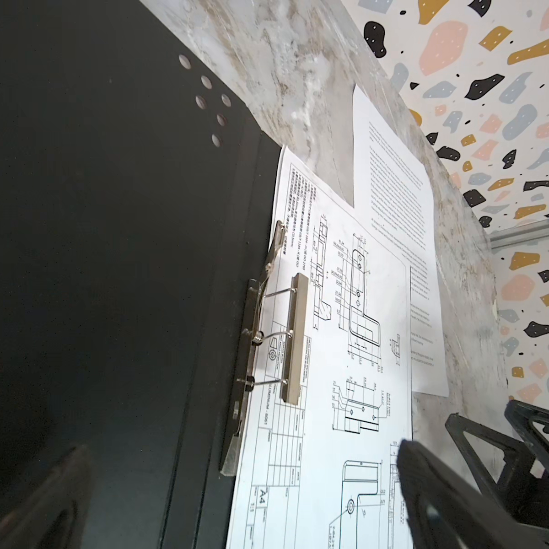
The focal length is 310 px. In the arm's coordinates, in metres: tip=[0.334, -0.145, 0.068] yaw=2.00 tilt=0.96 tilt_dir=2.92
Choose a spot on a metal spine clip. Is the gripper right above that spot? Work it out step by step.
Metal spine clip: at (292, 337)
Spot straight below the gripper: (164, 439)
Gap right in the picture ≈ 0.066 m
Gap up in the picture ≈ 0.043 m
Picture right, in the arm's axes = (cos(yaw), sin(yaw)) = (cos(2.00), sin(2.00)) = (-0.416, 0.909)
Picture up, in the arm's axes = (-sin(yaw), cos(yaw)) = (-0.909, -0.416)
Move = gap right * picture right + gap up * picture up = 0.066 * (-0.416, 0.909) + 0.043 * (-0.909, -0.416) = (-0.067, 0.042) m
New position = tip + move = (0.334, -0.145) + (-0.067, 0.042) = (0.267, -0.103) m
Distance to move = sqrt((-0.067)^2 + 0.042^2) = 0.079 m
Lined up (within 0.02 m)? 0.079 >= 0.02, so no
